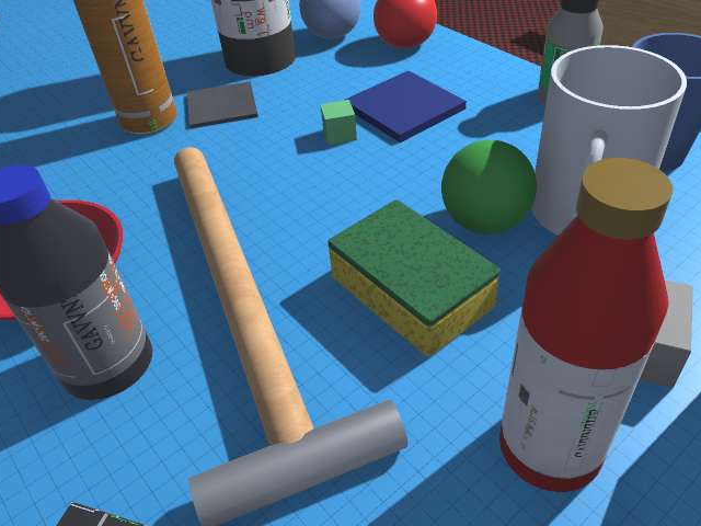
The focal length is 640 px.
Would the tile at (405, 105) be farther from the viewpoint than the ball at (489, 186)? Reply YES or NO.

YES

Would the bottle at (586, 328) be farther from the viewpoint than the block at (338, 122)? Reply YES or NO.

NO

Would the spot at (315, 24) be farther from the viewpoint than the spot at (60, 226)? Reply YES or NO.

YES

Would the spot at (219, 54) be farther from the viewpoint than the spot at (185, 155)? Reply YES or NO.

YES

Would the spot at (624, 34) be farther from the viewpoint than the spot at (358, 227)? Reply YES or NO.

YES

